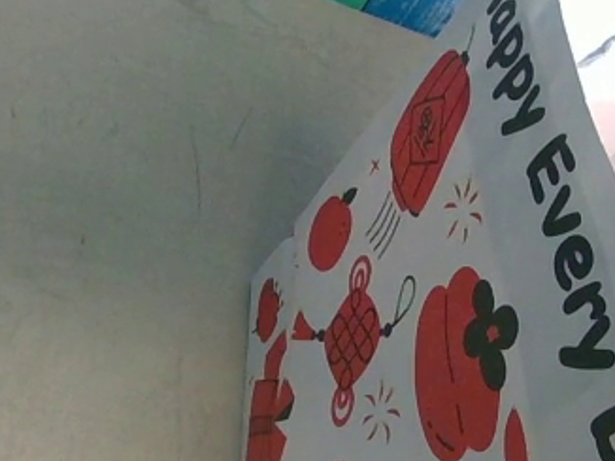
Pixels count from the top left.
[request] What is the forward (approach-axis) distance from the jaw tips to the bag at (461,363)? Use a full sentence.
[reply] The gripper's remaining advance to be level with the bag at (461,363) is 0.096 m.
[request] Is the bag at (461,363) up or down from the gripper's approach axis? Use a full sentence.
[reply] In the tool frame, the vertical direction toward the bag at (461,363) is down.
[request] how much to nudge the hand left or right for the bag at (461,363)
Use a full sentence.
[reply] The TCP must translate sideways to align with the bag at (461,363), by 0.043 m to the right.
